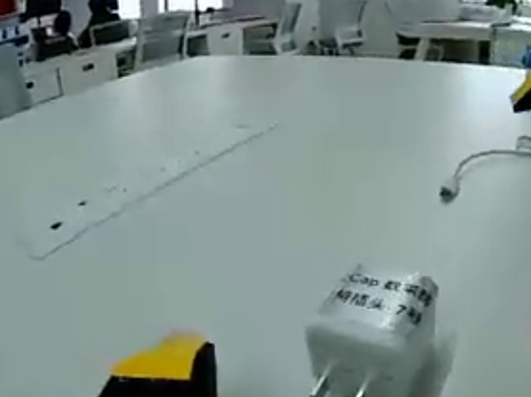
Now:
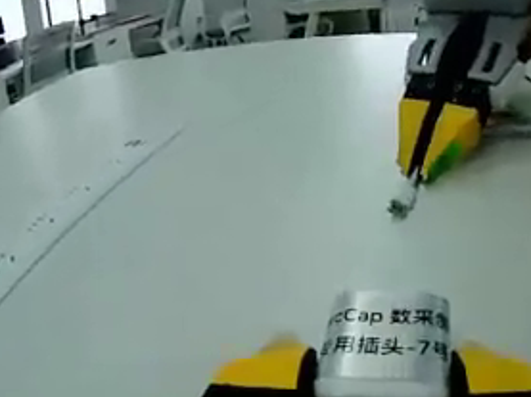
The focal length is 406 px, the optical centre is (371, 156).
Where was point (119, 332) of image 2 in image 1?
[205, 253]
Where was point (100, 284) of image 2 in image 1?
[196, 220]
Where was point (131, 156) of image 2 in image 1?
[236, 135]
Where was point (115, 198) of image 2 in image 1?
[220, 163]
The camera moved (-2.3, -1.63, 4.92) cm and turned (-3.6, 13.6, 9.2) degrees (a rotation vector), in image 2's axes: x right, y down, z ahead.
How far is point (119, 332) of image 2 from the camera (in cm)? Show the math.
Same point in image 1: (205, 253)
Lens distortion: too large to triangulate
Estimated depth ≈ 14.1 cm
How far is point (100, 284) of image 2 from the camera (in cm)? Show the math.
Same point in image 1: (196, 220)
Lens distortion: too large to triangulate
Estimated depth ≈ 16.9 cm
